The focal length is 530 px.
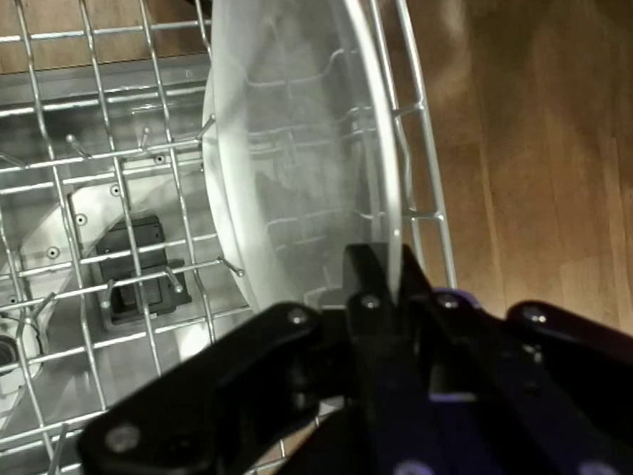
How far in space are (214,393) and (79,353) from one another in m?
0.326

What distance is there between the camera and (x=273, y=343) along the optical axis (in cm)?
11.0

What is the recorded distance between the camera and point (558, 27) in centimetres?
117.3

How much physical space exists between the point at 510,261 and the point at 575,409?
1.151 meters

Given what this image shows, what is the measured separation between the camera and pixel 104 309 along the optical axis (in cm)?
38.1

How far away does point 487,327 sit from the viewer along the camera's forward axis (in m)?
0.119

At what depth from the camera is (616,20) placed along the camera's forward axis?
121.6cm

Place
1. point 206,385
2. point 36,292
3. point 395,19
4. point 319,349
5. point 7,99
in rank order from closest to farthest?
point 206,385, point 319,349, point 36,292, point 7,99, point 395,19

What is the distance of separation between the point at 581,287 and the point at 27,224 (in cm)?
119.1

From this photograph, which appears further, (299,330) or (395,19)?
(395,19)

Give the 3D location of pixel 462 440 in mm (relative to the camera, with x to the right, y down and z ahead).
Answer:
(24, 33, 88)

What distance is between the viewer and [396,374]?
0.095 meters

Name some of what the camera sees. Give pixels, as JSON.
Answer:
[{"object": "white plate", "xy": [313, 137]}]

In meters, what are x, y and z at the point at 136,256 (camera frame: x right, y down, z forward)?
(-0.132, 0.014, 0.377)

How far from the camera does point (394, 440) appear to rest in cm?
7.7

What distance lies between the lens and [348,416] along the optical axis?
93 mm

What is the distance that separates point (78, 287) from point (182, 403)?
0.332 m

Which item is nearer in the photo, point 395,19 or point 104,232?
point 104,232
